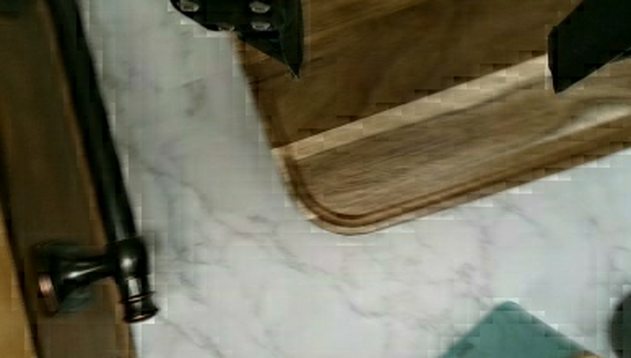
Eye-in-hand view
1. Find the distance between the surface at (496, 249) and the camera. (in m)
Approx. 0.407 metres.
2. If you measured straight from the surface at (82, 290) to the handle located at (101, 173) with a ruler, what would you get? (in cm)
Approx. 8.5 centimetres.
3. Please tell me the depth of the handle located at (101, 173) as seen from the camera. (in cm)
Approx. 35.0 centimetres.
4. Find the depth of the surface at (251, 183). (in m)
Approx. 0.425 metres.
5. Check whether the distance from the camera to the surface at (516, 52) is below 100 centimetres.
Yes.
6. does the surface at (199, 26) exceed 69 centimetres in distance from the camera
No.
